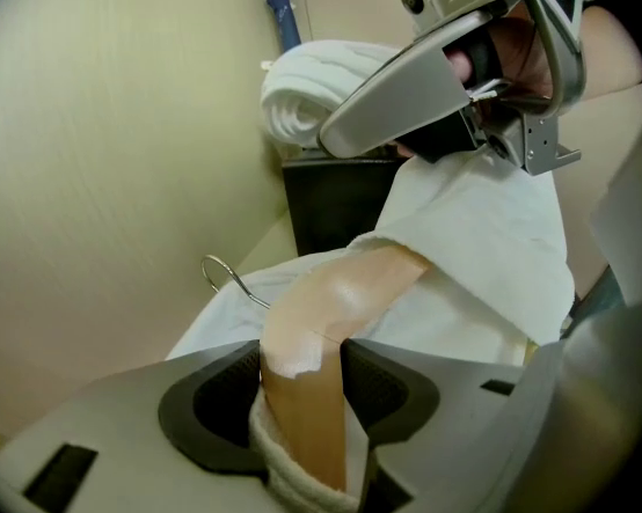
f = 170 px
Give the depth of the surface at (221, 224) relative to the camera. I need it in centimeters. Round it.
30
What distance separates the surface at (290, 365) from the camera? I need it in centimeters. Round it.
8
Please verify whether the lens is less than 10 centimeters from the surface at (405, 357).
yes
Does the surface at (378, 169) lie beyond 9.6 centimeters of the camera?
yes
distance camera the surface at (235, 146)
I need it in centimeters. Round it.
29
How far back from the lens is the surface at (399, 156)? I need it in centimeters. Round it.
20
